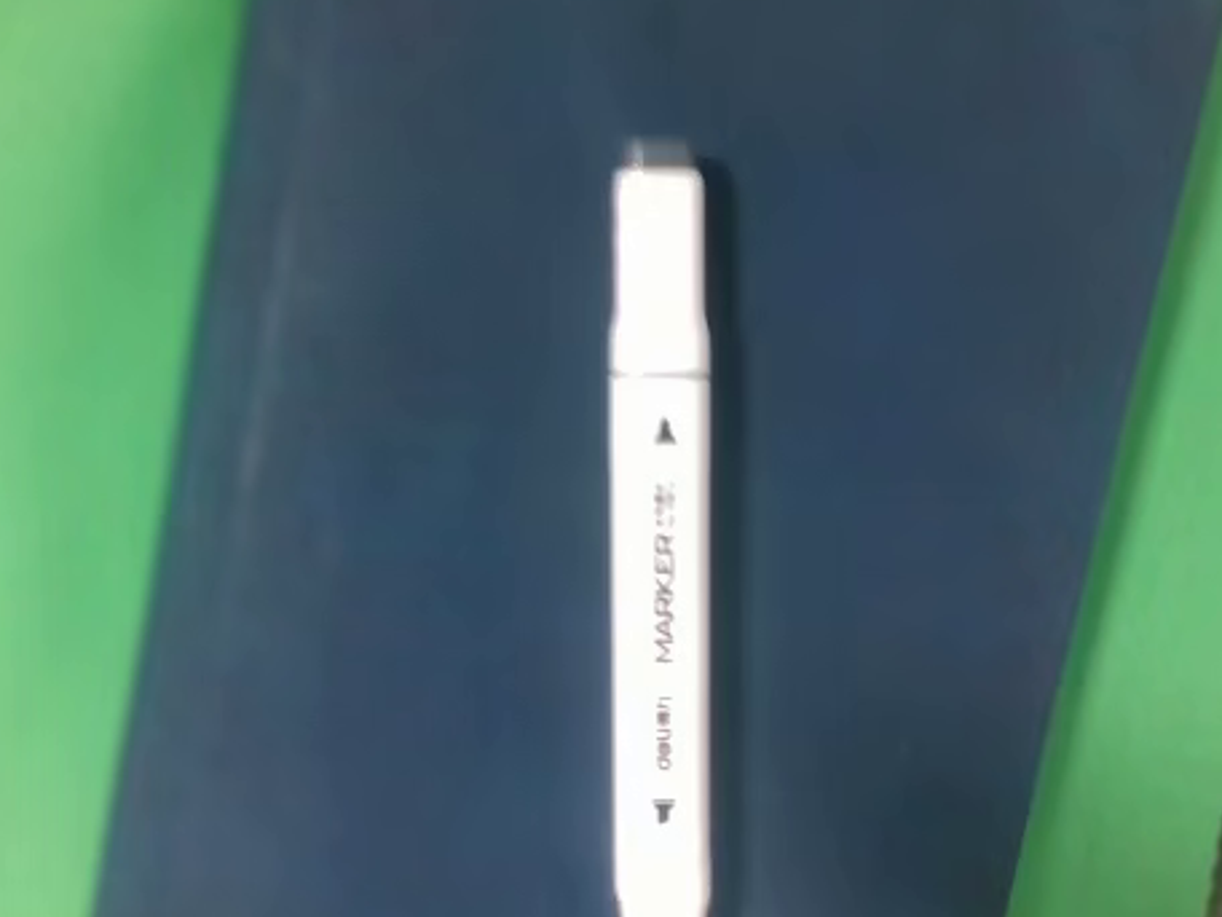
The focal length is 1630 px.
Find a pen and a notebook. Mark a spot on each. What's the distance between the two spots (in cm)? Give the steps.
Pen: at (663, 636), depth ≈ 27.3 cm
Notebook: at (384, 556), depth ≈ 29.1 cm
Difference across the image ≈ 5.0 cm
Depth difference = 29.1 - 27.3 = 1.8 cm
Straight-line distance = √(difference across the image² + depth difference²) = √(5.0² + 1.8²) = 5.3 cm
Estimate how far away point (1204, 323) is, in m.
0.298
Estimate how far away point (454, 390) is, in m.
0.288
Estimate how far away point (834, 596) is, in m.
0.287
